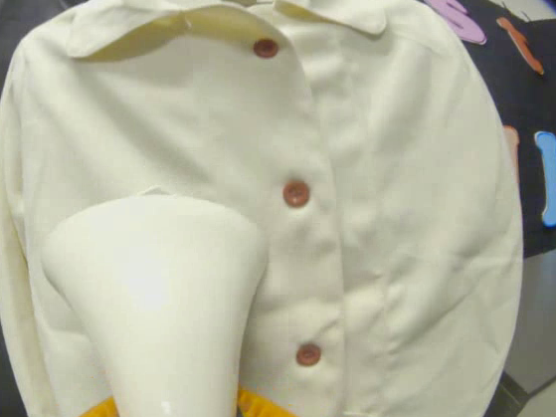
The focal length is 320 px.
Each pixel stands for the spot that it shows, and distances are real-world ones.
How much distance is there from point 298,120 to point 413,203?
0.091 meters

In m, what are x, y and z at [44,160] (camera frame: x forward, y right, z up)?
(0.156, -0.138, 0.039)

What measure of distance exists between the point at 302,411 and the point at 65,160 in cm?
23.5

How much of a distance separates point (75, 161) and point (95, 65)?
77 mm

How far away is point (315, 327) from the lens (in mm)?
177

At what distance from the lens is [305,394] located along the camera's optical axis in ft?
0.551

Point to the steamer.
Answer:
(157, 309)

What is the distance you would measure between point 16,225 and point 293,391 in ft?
0.721

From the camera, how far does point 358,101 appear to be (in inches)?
7.55

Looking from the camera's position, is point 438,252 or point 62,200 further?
point 438,252

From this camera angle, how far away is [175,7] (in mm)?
156

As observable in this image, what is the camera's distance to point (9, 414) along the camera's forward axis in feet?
0.757

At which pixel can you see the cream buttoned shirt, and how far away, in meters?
(386, 209), 0.190 meters

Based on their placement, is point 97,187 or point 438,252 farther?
point 438,252

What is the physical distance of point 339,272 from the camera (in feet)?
0.596

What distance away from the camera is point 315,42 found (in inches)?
7.37

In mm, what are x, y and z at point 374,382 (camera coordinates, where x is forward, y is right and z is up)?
(181, 76, -129)

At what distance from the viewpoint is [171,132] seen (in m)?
0.170

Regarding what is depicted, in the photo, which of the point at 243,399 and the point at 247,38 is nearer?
the point at 243,399
